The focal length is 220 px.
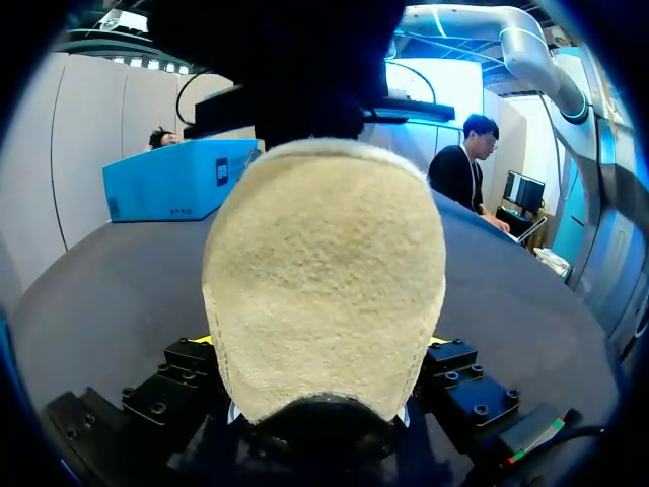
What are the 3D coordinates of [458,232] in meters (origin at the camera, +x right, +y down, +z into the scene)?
(0.253, -0.029, 0.340)

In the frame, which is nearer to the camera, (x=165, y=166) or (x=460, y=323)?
(x=460, y=323)

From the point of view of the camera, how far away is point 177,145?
26.4cm

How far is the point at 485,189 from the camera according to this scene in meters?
1.839

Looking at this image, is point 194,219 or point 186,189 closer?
point 186,189

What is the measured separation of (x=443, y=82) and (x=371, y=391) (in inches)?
79.14

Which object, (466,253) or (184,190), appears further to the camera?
(184,190)

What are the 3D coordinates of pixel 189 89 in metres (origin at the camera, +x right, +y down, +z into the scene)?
(-1.530, -1.819, 1.584)

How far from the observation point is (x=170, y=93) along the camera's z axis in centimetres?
144.8

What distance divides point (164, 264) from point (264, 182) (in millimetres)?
238

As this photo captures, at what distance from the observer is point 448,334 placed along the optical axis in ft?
0.456

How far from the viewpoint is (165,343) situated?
11.5cm

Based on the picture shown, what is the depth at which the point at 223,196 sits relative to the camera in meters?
0.412

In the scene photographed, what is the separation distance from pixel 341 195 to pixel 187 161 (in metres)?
0.352

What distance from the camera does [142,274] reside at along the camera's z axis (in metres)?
0.182

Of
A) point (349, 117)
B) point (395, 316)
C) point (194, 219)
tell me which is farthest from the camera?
point (194, 219)

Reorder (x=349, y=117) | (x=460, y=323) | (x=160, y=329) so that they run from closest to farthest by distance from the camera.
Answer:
(x=349, y=117) → (x=160, y=329) → (x=460, y=323)

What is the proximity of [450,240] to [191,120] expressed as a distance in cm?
271.7

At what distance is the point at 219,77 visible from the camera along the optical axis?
69.19 inches

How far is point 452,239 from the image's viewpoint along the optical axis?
0.309 m

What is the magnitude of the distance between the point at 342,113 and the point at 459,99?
1.881 metres

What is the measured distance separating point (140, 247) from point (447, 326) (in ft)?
1.289

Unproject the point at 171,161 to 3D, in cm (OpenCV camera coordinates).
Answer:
(-25.6, -14.7, 27.7)
